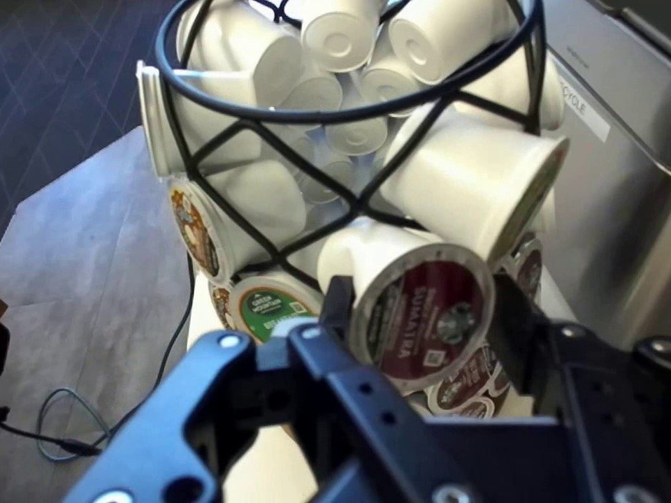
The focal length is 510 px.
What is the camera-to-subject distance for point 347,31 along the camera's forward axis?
24.8 cm

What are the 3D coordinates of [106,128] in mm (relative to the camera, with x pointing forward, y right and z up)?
(2283, -1028, 554)

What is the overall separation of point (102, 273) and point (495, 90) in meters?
1.719

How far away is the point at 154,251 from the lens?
5.680 ft

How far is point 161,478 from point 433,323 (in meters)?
0.096

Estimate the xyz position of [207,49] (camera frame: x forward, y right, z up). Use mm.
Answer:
(233, -59, 92)

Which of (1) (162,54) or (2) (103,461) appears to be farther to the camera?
(1) (162,54)

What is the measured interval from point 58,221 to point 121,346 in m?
0.706

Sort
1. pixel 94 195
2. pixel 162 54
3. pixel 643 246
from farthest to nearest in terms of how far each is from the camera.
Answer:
pixel 94 195 > pixel 643 246 > pixel 162 54

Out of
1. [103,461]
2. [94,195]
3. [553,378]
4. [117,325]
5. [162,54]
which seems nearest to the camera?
[103,461]

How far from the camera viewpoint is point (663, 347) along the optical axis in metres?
0.119

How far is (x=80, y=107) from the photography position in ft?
7.975

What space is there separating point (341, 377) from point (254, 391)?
0.023 m

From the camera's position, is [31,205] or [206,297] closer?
[206,297]

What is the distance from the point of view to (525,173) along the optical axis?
15.3 cm

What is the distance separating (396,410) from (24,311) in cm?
186.1

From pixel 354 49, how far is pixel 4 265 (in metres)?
1.946

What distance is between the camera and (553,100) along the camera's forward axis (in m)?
0.215

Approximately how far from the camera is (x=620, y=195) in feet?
0.999

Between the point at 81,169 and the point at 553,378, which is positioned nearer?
the point at 553,378

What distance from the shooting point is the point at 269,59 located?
23.6 cm

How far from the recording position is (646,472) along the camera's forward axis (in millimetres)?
74

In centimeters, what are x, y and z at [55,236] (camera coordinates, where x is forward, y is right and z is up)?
(185.4, -102.4, 5.5)
